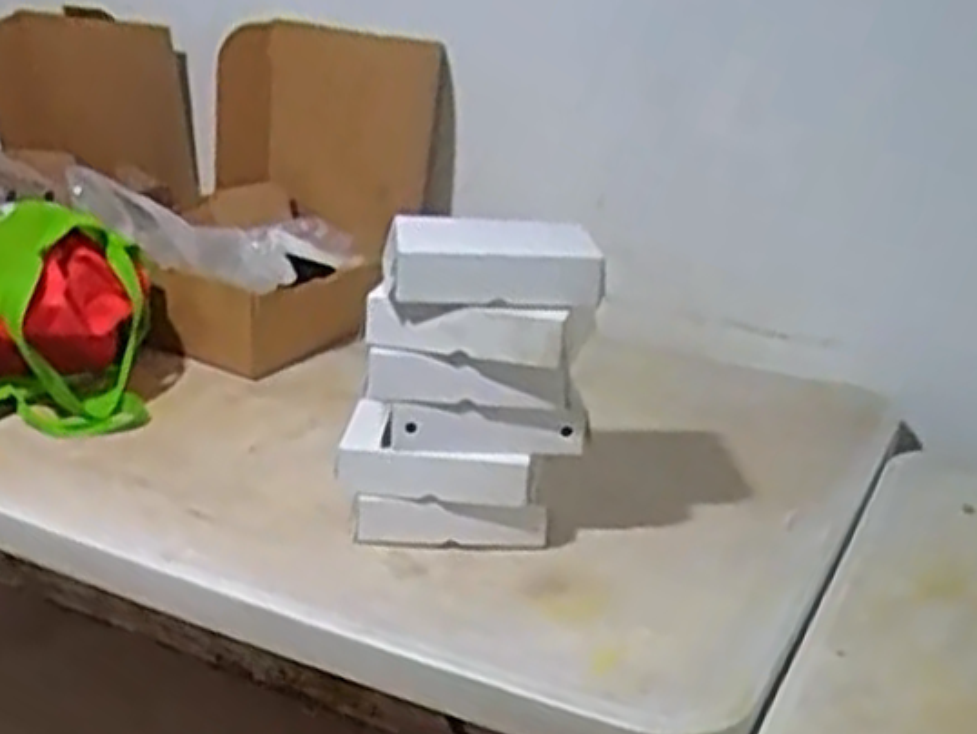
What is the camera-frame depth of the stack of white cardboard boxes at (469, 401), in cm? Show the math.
Edges: (469, 218), (469, 547)
Physical size across the line of sight ≈ 29.8 cm
Size in pixels = 547 − 218 = 329 px
Focal length ≈ 1280 px
Distance = focal length × physical size ÷ size in pixels = 1280 × 29.8 ÷ 329 = 115.9 cm
